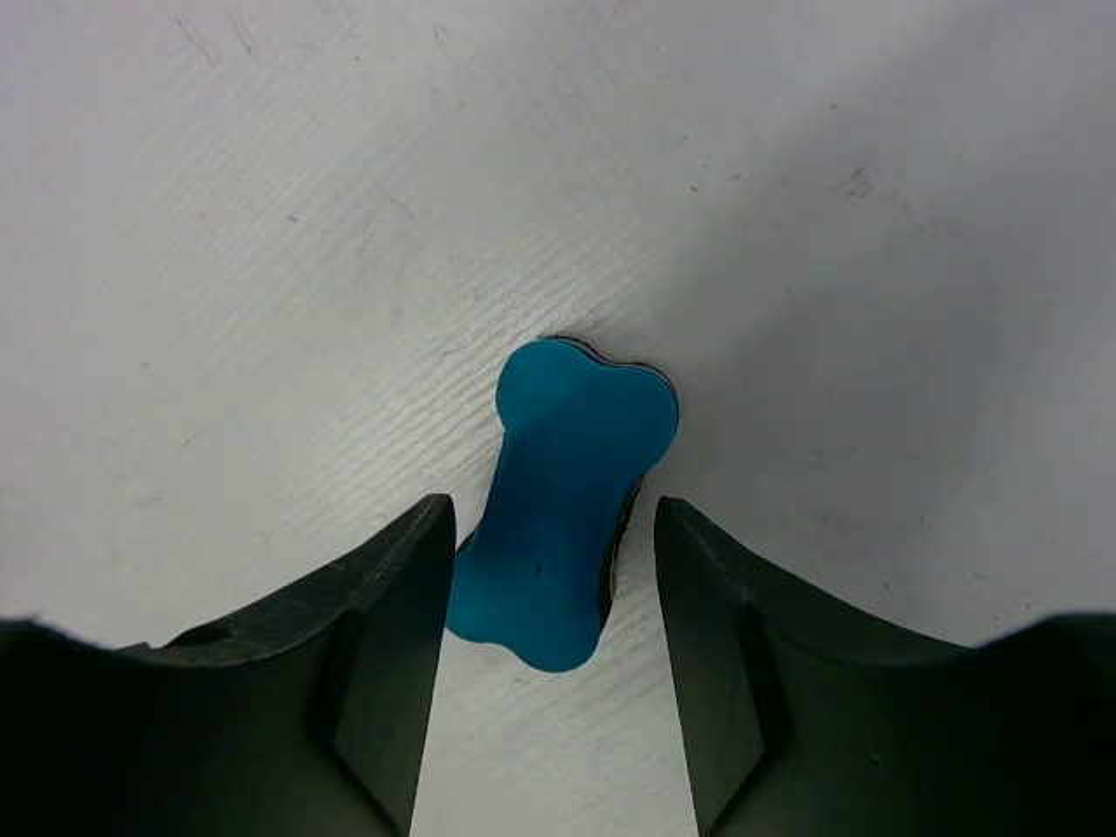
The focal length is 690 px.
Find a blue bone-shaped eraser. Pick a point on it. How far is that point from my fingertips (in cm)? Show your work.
Where the fingertips would meet: at (540, 502), depth ≈ 14.9 cm
Blue bone-shaped eraser: at (564, 504), depth ≈ 14.6 cm
Forward = object depth - fingertip depth = 14.6 - 14.9 = -0.3 cm
Right of the fingertips ≈ 0.5 cm
Down from the fingertips ≈ 0.0 cm
Straight-line distance = sqrt(forward^2 + right^2 + down^2) = sqrt((-0.3)^2 + 0.5^2 + 0.0^2) = 0.6 cm
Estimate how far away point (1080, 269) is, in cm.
13.8
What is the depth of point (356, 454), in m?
0.18
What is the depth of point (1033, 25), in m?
0.13
